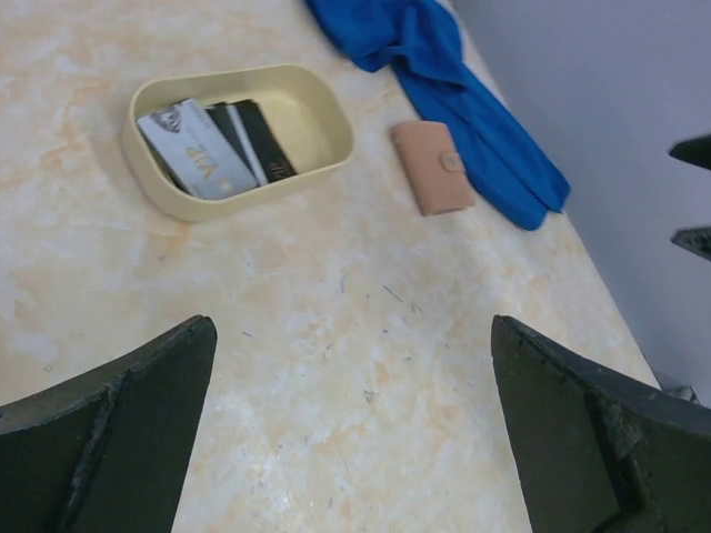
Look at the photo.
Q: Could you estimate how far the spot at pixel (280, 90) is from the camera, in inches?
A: 17.5 in
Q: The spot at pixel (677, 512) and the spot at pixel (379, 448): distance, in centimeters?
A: 35.0 cm
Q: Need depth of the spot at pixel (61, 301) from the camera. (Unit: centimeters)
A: 29.8 cm
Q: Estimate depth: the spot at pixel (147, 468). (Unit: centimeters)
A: 10.1 cm
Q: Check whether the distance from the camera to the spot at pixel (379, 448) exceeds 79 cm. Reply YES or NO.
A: NO
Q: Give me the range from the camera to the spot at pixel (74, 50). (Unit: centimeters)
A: 35.4 cm
